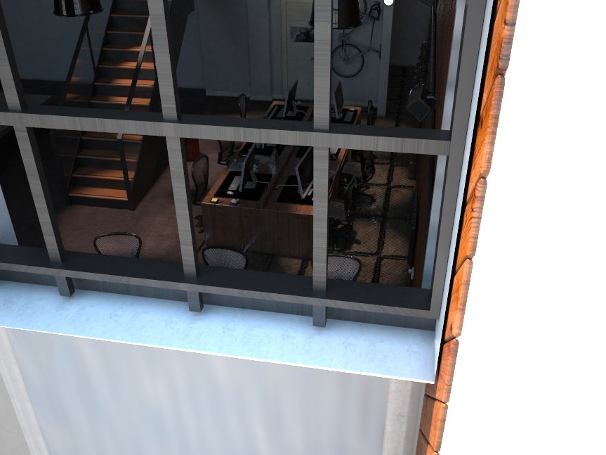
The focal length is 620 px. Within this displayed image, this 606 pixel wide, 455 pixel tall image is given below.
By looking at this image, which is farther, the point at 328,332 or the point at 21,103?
the point at 328,332

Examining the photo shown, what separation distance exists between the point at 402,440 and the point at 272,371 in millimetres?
909

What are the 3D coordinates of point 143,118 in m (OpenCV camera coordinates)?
(-0.66, -0.45, 2.55)

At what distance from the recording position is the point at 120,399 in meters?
4.08

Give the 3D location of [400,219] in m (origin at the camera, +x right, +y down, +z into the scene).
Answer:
(1.55, -0.13, 9.93)

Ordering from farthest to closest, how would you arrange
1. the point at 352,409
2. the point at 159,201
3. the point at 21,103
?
the point at 159,201
the point at 352,409
the point at 21,103

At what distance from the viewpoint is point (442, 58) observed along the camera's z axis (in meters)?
5.45

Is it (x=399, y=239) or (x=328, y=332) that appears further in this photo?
(x=399, y=239)

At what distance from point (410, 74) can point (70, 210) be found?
9373 millimetres

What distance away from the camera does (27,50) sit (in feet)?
50.5

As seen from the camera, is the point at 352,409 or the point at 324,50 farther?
the point at 352,409

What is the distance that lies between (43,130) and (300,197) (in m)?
6.94

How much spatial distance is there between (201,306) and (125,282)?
1.27 feet

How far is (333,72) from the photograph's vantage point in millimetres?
13763

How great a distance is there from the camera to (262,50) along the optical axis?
13.8 meters

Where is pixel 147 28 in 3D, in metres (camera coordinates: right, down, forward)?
(-2.54, -3.25, 10.18)

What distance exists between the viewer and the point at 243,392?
3.82 meters

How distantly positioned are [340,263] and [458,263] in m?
4.98

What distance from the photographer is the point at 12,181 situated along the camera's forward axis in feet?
36.4

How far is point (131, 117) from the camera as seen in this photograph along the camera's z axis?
2.56 meters

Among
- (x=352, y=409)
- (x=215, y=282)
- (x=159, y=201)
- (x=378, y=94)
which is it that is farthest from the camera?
(x=378, y=94)

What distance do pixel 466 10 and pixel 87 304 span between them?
2262 millimetres

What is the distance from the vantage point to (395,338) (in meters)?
2.94
